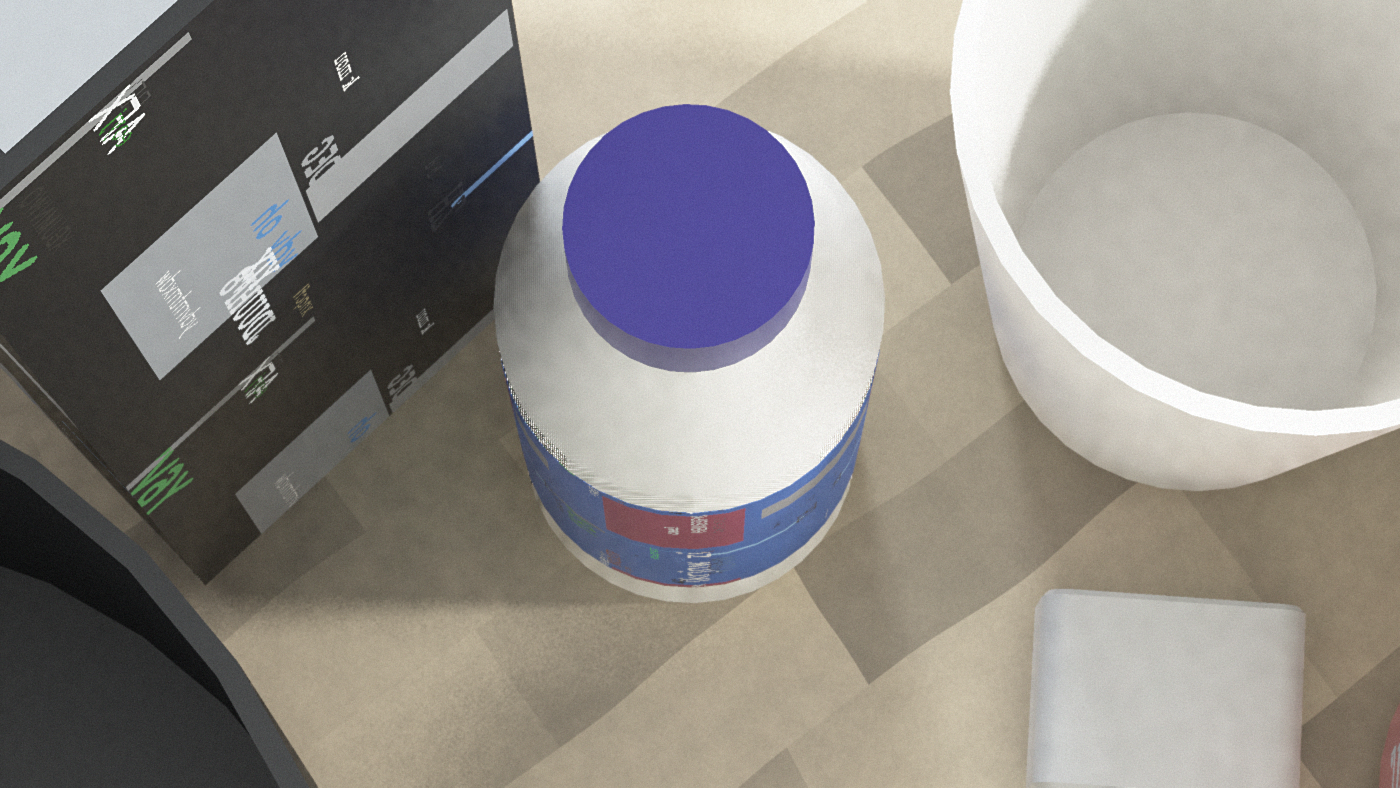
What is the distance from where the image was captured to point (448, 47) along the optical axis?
0.437 metres

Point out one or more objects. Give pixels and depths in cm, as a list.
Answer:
- bottle (689, 351): 43.7 cm

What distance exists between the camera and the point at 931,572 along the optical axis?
558 millimetres

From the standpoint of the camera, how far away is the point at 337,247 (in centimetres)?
46.7

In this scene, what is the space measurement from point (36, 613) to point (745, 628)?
10.6cm

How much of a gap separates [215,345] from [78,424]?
0.025m

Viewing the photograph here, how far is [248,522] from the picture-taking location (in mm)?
546

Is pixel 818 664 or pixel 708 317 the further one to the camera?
pixel 818 664

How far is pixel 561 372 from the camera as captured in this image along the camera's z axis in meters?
0.463

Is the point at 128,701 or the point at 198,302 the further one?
the point at 128,701

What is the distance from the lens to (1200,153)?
568mm

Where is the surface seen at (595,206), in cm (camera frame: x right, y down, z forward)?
(-1.2, -2.2, 43.9)

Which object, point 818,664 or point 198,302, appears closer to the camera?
point 198,302

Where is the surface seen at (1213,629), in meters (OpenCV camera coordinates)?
(0.075, 0.034, 0.537)

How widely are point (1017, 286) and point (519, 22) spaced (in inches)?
5.61

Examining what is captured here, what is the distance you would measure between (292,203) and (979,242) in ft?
0.322

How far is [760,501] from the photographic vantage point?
1.589ft

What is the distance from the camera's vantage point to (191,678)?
0.550 m
